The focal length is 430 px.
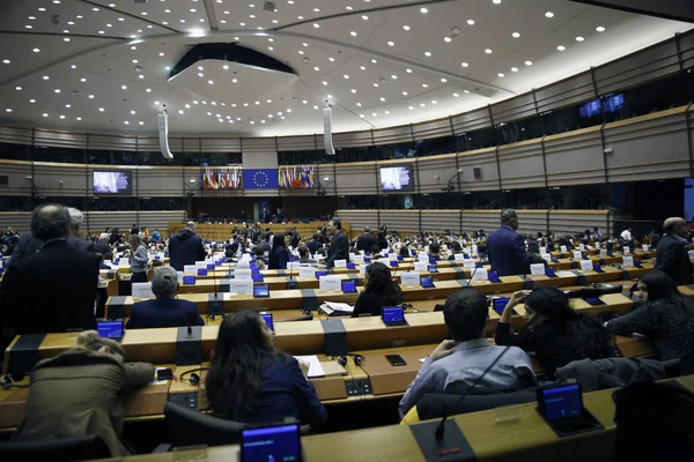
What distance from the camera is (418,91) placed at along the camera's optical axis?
64.0 ft

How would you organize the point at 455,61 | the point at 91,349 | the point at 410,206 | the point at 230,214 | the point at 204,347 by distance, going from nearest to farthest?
the point at 91,349
the point at 204,347
the point at 455,61
the point at 410,206
the point at 230,214

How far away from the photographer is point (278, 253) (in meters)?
8.41

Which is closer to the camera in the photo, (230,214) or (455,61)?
(455,61)

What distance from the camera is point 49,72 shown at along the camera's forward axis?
17.1 metres

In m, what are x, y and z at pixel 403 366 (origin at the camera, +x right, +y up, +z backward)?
(0.39, -0.94, -2.94)

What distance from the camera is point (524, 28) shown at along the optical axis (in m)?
12.6

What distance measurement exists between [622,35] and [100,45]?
1771 cm

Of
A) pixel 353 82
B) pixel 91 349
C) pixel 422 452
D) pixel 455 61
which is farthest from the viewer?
pixel 353 82

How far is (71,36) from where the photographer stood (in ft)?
47.1

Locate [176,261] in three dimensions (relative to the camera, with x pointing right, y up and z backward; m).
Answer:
(-3.13, -0.56, -7.80)

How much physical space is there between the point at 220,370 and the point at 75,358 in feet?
2.25

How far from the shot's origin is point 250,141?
89.9 ft

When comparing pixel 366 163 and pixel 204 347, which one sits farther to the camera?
pixel 366 163

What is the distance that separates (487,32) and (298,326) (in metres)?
12.8

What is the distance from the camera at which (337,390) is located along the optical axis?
2.68m

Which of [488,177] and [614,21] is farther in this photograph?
[488,177]

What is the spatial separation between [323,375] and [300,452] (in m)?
1.37

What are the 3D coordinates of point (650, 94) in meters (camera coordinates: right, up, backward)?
(10.12, 4.57, -14.20)

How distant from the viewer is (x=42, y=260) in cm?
295

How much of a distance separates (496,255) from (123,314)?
188 inches

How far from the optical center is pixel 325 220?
26250 millimetres

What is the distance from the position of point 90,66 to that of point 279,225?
11.8 meters
